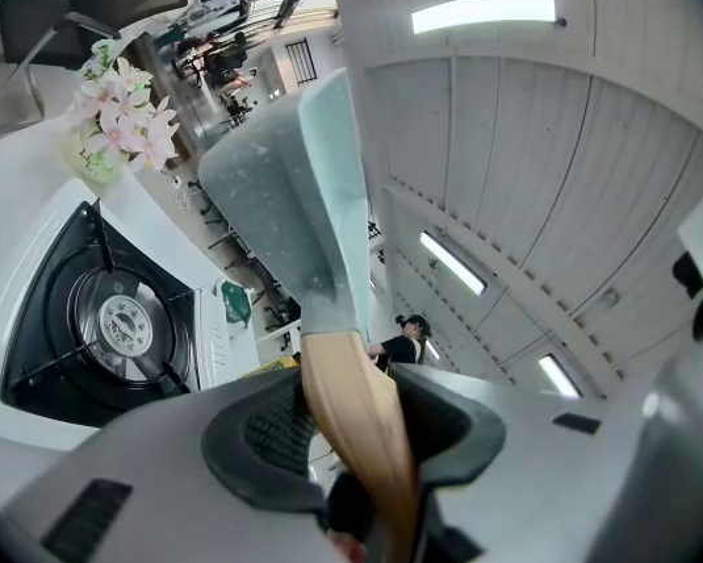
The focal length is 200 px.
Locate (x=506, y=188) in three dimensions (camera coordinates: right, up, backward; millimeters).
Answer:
(1475, 859, -1483)

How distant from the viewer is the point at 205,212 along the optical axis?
6.315ft

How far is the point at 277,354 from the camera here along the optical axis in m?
2.514

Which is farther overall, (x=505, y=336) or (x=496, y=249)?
(x=505, y=336)

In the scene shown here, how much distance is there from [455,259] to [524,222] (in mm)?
916

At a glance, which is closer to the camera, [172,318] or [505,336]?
[172,318]

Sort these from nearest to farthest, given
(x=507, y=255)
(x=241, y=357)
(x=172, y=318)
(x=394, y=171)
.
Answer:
(x=172, y=318) < (x=241, y=357) < (x=507, y=255) < (x=394, y=171)

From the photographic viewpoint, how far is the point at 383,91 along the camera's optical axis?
2097mm

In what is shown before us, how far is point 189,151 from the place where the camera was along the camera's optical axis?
5.671 ft

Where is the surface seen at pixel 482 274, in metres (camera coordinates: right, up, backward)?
(1.753, 0.077, -2.372)

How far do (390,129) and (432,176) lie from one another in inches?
40.99

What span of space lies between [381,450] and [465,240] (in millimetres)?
2619

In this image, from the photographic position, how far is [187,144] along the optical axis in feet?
5.487

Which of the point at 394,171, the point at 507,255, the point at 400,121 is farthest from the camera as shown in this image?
the point at 394,171

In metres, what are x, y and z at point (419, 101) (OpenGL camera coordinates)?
(0.807, 2.096, -1.748)

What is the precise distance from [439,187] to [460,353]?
11.589 ft

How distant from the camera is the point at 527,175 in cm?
122.2

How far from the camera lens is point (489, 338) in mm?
2871

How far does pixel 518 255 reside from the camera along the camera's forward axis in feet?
5.690

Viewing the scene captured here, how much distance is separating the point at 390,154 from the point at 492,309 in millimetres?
2889

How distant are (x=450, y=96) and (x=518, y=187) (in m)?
1.130

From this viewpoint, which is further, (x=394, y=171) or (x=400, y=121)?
(x=394, y=171)

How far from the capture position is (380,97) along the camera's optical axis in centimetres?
223.1
